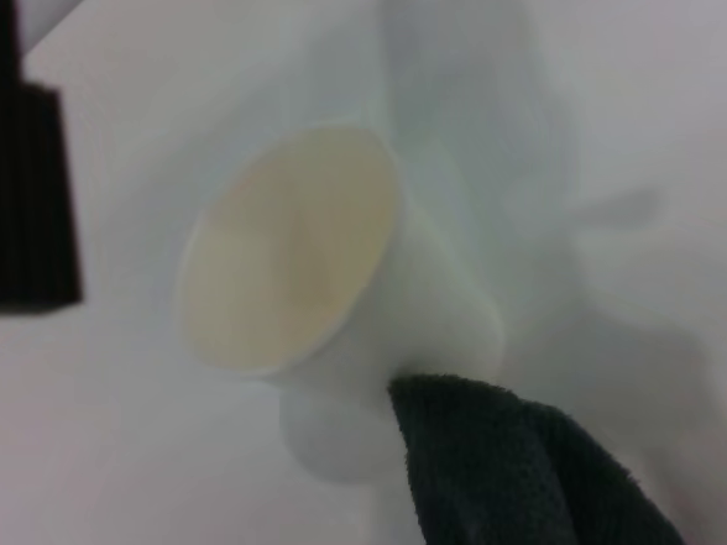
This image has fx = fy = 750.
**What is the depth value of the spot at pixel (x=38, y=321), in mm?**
around 399 mm

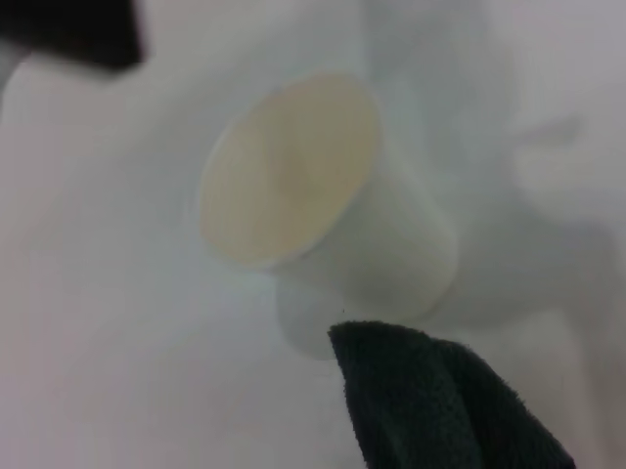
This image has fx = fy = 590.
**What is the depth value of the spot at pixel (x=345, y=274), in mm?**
around 196 mm

